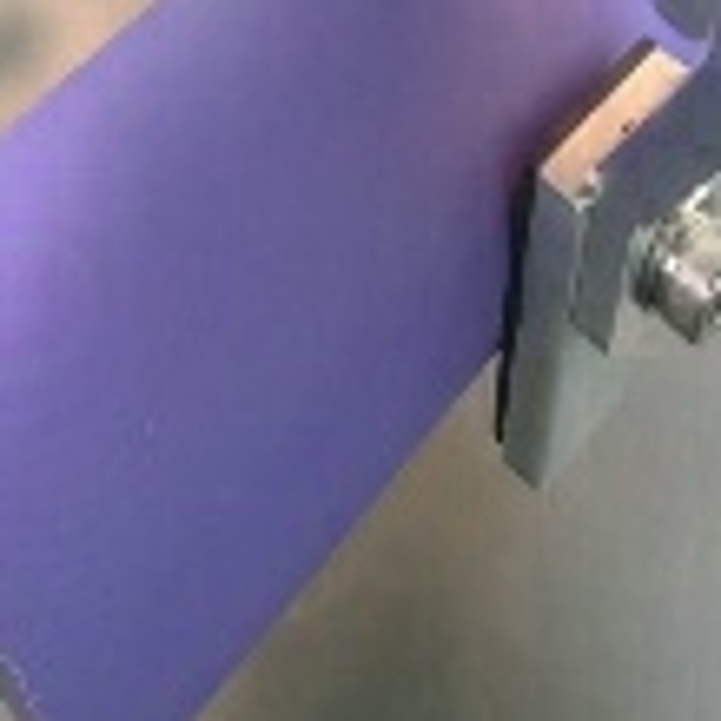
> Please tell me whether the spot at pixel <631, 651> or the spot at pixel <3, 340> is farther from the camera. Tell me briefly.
The farther one is the spot at pixel <631, 651>.
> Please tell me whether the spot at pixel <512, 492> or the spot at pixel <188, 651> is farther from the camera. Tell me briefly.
The farther one is the spot at pixel <512, 492>.
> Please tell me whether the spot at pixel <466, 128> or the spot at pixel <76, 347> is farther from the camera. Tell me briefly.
The farther one is the spot at pixel <466, 128>.
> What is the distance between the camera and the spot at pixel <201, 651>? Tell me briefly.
Roughly 12 cm from the viewpoint.
